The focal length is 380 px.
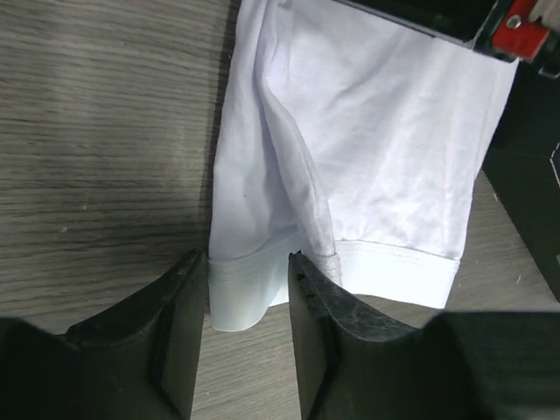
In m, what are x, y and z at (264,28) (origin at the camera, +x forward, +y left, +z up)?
(0.133, 0.006, 0.064)

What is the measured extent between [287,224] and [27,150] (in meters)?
0.096

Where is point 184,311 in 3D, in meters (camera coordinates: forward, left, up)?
(0.096, 0.025, -0.026)

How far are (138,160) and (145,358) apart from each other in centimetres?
8.0

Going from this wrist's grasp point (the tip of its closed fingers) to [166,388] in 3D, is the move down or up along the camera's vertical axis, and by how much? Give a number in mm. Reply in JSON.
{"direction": "down", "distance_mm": 18}

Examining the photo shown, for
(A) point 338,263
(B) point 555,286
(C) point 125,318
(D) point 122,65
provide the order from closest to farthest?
1. (C) point 125,318
2. (D) point 122,65
3. (A) point 338,263
4. (B) point 555,286

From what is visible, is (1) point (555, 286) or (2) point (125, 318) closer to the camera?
(2) point (125, 318)

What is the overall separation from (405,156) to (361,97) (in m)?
0.041

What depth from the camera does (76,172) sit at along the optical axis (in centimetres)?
11.4

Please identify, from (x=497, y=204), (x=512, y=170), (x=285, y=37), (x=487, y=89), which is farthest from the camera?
(x=497, y=204)

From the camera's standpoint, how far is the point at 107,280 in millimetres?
129

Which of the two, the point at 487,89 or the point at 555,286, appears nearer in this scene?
the point at 487,89

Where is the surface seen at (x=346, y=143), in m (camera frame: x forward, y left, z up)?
(0.168, -0.029, 0.029)

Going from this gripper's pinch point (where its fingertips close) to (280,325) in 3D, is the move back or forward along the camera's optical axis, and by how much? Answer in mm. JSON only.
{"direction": "forward", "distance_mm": 41}

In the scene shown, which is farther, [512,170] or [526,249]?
[526,249]

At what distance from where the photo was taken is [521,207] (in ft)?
0.945

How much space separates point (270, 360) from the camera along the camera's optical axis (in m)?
0.193

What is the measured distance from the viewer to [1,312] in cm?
11.1

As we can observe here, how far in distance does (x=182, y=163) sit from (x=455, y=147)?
0.150 metres

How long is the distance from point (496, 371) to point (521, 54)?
0.065 m

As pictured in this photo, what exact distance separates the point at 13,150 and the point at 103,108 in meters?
0.028

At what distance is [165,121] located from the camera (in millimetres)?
126

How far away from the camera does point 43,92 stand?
0.337 ft

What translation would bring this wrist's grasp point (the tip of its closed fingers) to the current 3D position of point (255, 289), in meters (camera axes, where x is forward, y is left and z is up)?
(0.011, -0.003, -0.015)

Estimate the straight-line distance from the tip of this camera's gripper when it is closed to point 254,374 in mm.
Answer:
75

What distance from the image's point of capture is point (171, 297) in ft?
0.304

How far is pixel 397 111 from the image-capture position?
17.7 centimetres
